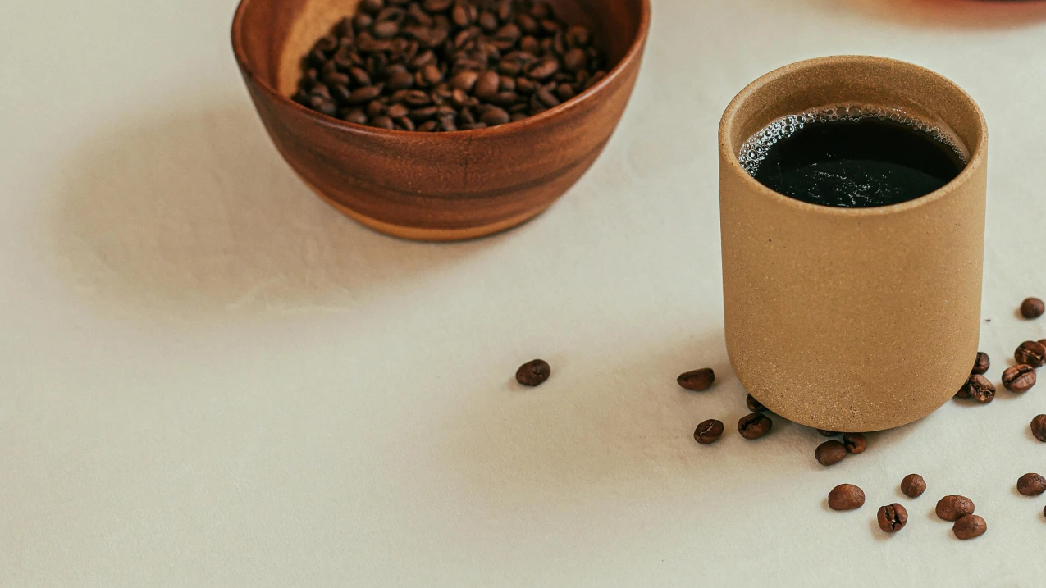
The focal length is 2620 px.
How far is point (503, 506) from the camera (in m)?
0.733
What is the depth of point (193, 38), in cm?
91.8
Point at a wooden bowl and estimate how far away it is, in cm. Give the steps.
Location: (463, 157)
Opposite edges: (251, 96), (644, 30)
Apparent span = sqrt((644 - 251)**2 + (96 - 30)**2) = 399 px
Physical span ~ 12.5 cm
Distance from the camera = focal length * physical span / apparent span = 2620 * 12.5 / 399 = 82.1 cm
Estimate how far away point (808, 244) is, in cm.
69.7
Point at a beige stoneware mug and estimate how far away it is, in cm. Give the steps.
Location: (847, 263)
Opposite edges: (851, 425), (854, 55)
Apparent span = sqrt((854 - 851)**2 + (425 - 55)**2) = 370 px
Physical span ~ 10.1 cm
Distance from the camera = focal length * physical span / apparent span = 2620 * 10.1 / 370 = 71.5 cm
